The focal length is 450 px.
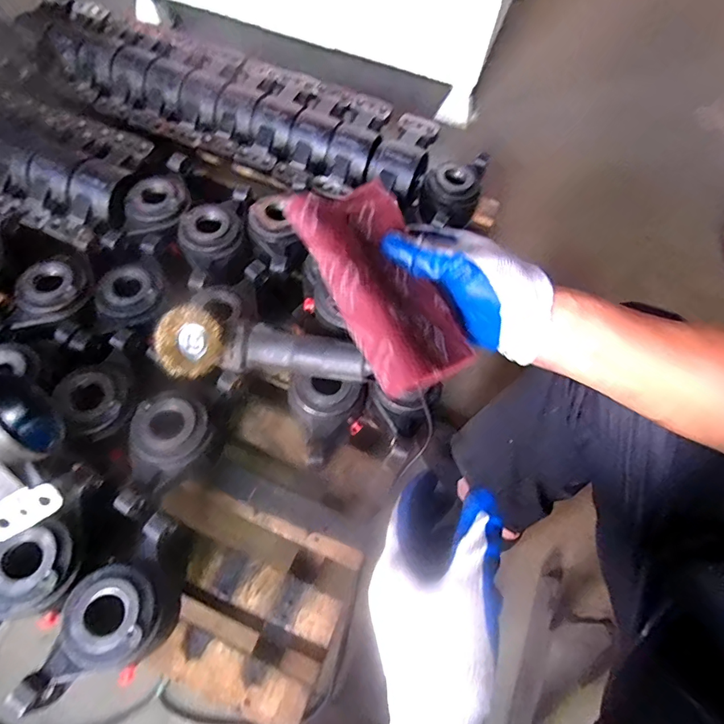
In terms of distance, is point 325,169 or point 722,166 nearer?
point 325,169

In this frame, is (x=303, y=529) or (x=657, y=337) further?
(x=303, y=529)

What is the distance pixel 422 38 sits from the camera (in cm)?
110.0

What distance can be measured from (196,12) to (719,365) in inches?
62.40

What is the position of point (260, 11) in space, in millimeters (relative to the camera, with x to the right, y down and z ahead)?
(-270, -933, 1190)

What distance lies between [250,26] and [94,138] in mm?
688

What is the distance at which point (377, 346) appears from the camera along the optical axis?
0.979 ft

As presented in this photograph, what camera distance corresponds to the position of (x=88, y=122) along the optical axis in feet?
2.759

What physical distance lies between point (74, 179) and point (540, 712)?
113.0 cm

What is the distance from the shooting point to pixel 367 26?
112.4 cm

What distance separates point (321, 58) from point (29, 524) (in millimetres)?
1294

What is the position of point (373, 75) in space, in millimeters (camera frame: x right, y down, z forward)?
(32, -793, 1238)

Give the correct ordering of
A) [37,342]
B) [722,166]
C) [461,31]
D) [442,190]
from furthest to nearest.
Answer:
[722,166] → [461,31] → [442,190] → [37,342]

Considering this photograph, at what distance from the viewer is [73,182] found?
2.582ft

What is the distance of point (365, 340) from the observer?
0.302m

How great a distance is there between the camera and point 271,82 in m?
0.948

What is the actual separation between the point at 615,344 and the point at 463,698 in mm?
257

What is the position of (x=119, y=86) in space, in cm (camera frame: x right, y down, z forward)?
(-51.8, -59.0, 95.8)

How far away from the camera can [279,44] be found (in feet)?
4.123

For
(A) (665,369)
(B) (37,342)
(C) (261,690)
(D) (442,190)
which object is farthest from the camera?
(D) (442,190)

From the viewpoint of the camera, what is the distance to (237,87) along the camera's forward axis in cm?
95.5

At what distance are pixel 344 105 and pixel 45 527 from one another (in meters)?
0.894
